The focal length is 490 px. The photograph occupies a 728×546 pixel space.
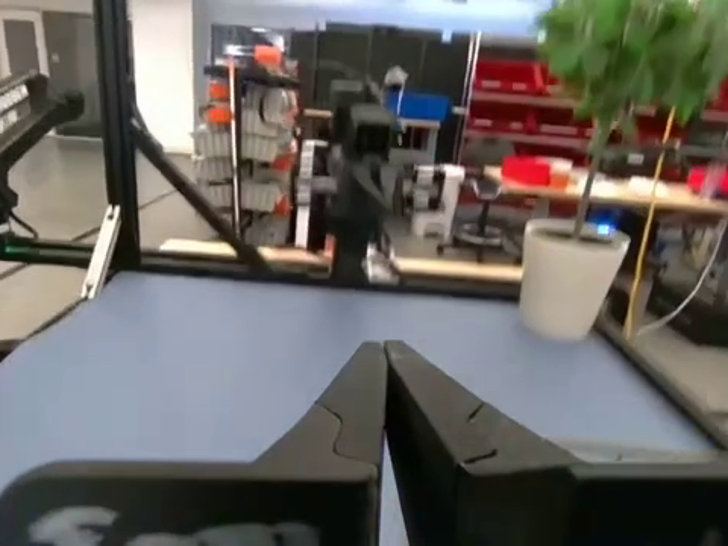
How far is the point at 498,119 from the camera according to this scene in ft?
12.002

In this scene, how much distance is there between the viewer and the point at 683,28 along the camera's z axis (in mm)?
538

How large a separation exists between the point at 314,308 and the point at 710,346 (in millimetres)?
2748

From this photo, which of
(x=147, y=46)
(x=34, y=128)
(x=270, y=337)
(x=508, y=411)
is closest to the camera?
(x=508, y=411)

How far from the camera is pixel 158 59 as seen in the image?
15.800ft

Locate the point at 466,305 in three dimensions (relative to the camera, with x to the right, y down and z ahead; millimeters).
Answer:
(153, 49, 749)

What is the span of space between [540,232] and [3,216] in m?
0.805

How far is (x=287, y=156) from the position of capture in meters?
2.797

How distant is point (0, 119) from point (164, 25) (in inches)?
185.36

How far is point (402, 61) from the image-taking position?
4061 millimetres

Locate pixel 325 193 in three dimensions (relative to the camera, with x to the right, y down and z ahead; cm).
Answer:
(-5.1, -10.2, 62.8)

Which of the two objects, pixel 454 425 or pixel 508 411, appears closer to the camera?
pixel 454 425

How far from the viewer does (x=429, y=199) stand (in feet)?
2.005

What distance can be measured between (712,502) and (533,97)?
12.827 ft

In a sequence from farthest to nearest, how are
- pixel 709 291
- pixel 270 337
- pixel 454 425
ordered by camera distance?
pixel 709 291, pixel 270 337, pixel 454 425

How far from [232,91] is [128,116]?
6.140 feet

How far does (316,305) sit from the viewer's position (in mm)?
695

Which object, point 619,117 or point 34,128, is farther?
point 34,128

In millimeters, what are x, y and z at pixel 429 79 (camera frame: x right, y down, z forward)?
(526, -1563, 3993)

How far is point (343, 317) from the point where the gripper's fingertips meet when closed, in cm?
56.1

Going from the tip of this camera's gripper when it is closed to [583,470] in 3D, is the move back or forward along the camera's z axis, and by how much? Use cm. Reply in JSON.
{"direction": "back", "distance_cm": 7.4}

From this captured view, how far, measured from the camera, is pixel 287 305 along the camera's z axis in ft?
2.248

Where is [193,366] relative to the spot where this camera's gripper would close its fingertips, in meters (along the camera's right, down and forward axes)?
(-0.188, 0.082, 0.407)

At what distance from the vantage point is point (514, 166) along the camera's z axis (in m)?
2.523

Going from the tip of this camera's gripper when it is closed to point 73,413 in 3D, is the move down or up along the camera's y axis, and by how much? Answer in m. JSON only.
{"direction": "down", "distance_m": 0.108}

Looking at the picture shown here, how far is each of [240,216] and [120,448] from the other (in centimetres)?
233.5

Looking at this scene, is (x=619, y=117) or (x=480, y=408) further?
(x=619, y=117)
